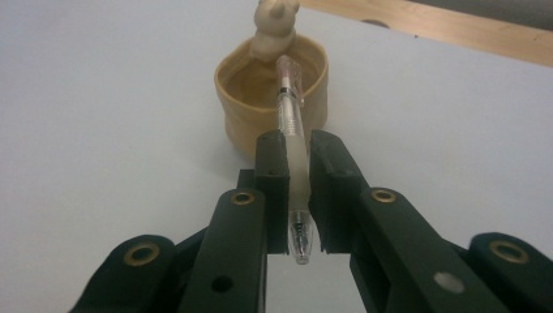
Which is closest to the camera between the spot at <458, 55> and the small tan cup at <240, 107>? small tan cup at <240, 107>
Distance from camera: which is greater, the spot at <339, 240> or the spot at <125, 68>? spot at <125, 68>
Between the spot at <389, 21> and the spot at <129, 155>, which is nearer the lens? spot at <129, 155>
Let me check the distance from the spot at <389, 21> to the small tan cup at <240, 107>. Answer in cm. Digits only. 29.5
What's the distance to the spot at <420, 91> from the camera position? Answer in cm. Digits only. 27.6
What's the distance from my viewpoint to the spot at <471, 25>? Answer in cm. Digits only. 36.1
Distance, the spot at <458, 55> to the spot at <339, 240>? Answer in cm. Digits only. 31.2
